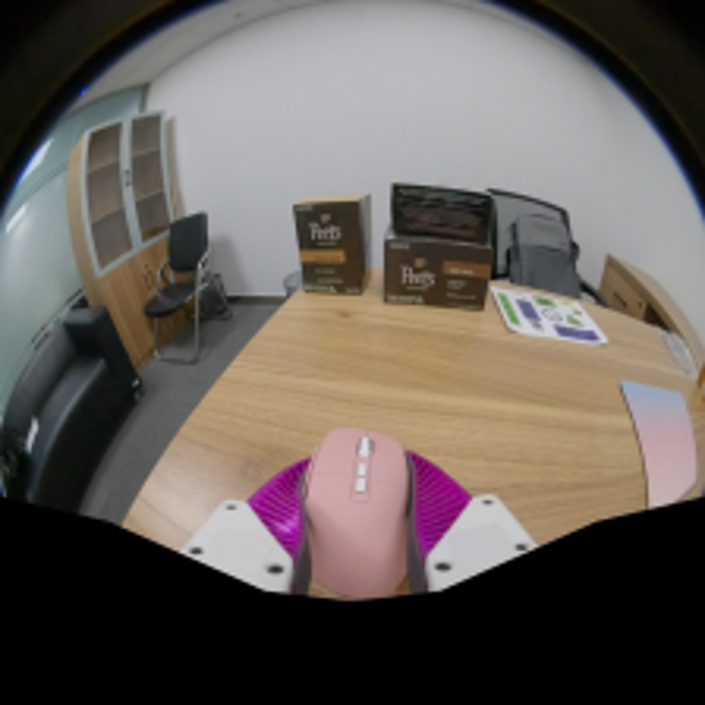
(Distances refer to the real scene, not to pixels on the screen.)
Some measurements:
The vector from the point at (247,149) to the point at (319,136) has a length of 51.3 centimetres.
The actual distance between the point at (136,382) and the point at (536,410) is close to 170.9 centimetres.
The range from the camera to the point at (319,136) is 122.5 centimetres.
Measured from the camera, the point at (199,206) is 163.2 centimetres away.
